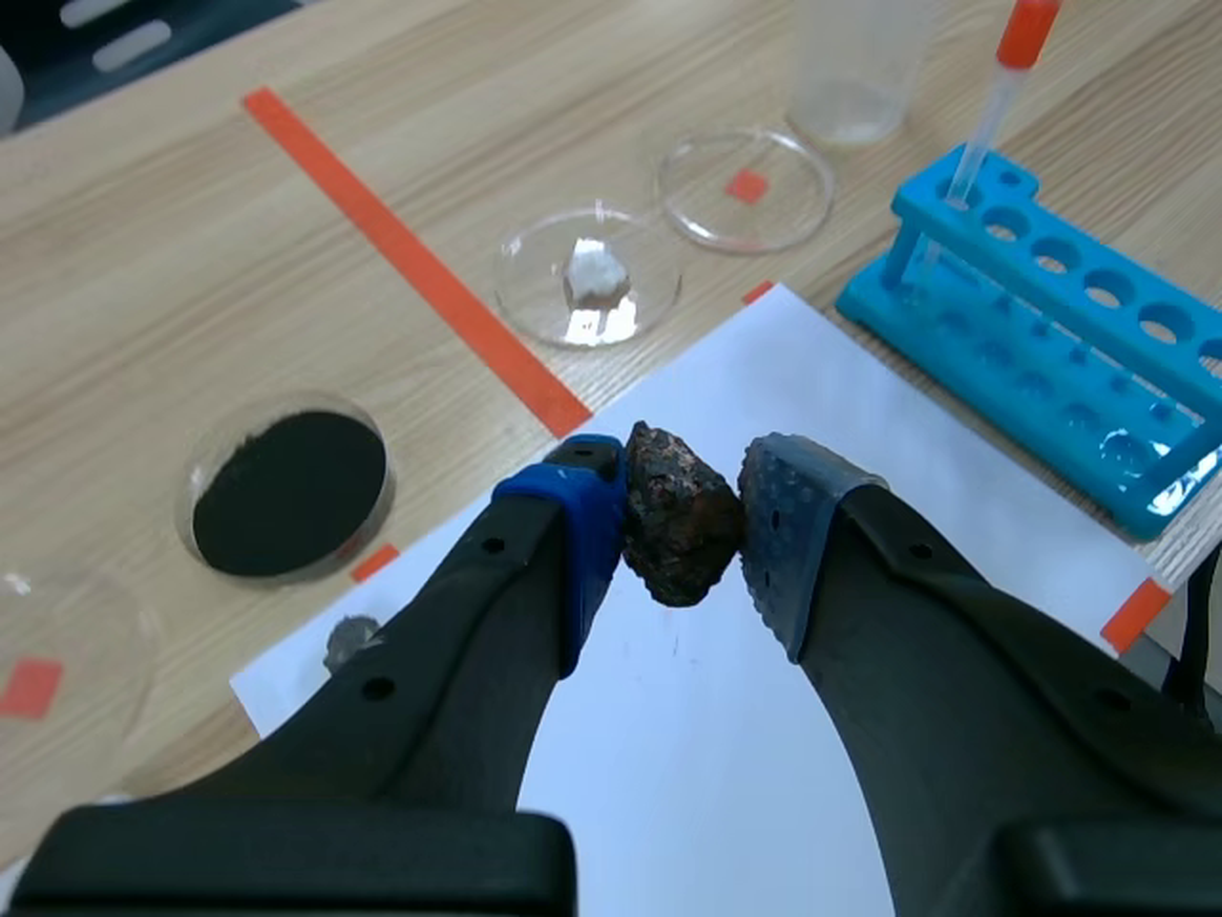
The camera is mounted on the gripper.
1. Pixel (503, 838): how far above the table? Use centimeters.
Its height is 21.9 cm.
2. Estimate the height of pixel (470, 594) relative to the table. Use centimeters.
It's 19.0 cm up.
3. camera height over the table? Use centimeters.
It's 27.6 cm up.
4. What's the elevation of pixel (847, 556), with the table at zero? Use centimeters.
It's 17.6 cm up.
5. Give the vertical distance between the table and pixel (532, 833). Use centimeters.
It's 21.8 cm up.
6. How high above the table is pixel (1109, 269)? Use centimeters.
It's 7.3 cm up.
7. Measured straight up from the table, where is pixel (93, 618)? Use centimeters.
Its height is 0.0 cm.
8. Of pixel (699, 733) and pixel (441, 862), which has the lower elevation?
It's pixel (699, 733).
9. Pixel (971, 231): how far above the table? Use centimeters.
It's 7.2 cm up.
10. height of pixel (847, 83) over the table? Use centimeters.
It's 3.3 cm up.
